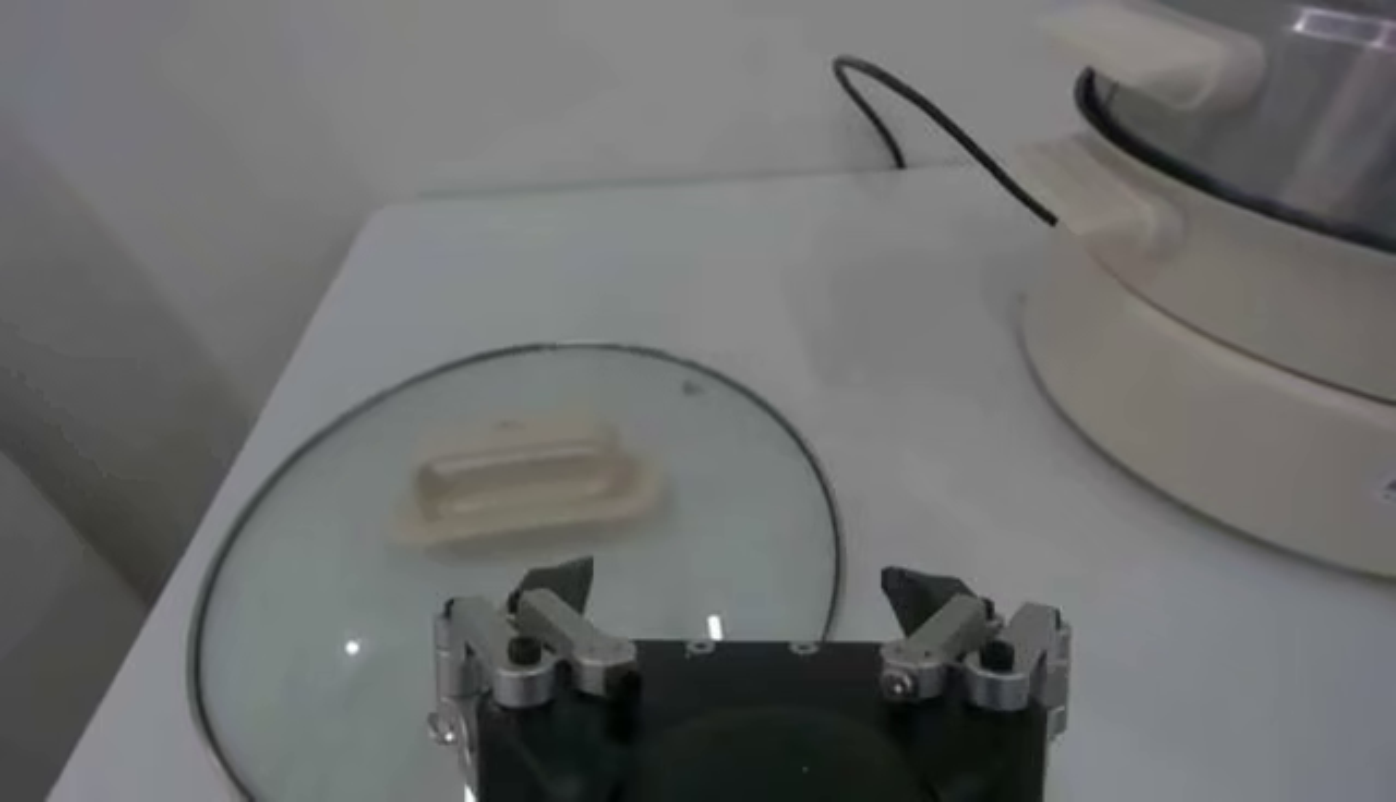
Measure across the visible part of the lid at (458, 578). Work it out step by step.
Physical size ≈ 28.7 cm
Edges: (193, 697), (792, 429)
Apparent size = sqrt((792 - 193)^2 + (697 - 429)^2) = 656 px
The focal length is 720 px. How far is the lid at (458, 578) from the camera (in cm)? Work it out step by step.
Distance from the camera = focal length * physical size / apparent size = 720 * 28.7 / 656 = 31.5 cm
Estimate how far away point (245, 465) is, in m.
0.379
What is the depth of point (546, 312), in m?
0.482
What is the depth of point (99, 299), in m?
0.633
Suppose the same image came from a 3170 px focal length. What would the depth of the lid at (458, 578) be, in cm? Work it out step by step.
Distance from the camera = focal length * physical size / apparent size = 3170 * 28.7 / 656 = 138.7 cm
